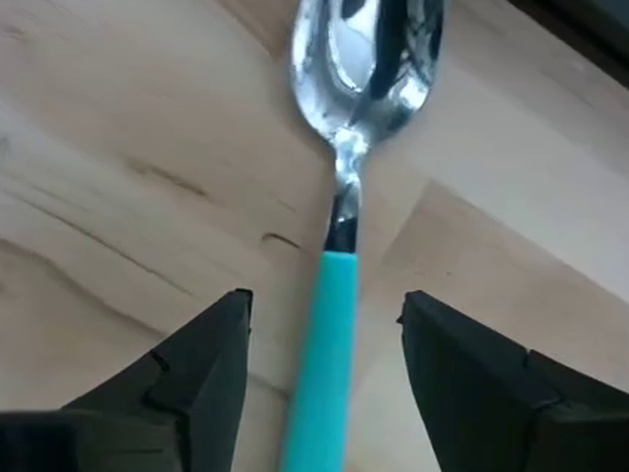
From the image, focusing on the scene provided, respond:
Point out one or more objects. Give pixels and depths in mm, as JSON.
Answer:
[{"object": "teal-handled spoon", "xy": [341, 163], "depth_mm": 134}]

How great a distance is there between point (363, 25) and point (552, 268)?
90 mm

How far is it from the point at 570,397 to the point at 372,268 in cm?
7.9

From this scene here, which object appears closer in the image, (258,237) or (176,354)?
(176,354)

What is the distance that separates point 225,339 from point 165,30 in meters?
0.09

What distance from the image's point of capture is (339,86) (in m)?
0.13

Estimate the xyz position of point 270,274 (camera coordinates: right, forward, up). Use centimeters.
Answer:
(-1.3, 13.7, -1.1)

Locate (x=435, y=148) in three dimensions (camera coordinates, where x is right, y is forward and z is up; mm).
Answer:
(34, 138, 25)

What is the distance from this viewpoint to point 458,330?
0.281 ft

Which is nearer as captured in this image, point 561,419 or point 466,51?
point 561,419

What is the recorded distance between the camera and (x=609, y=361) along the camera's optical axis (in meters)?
0.16

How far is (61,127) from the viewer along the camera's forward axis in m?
0.12

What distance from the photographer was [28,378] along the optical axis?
13.1 centimetres

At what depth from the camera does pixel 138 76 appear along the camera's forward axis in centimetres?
12.4

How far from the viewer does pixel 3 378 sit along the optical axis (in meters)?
0.13

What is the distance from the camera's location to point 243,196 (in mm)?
133

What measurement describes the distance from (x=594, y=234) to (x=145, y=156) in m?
0.13

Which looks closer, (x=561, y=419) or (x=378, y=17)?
(x=561, y=419)
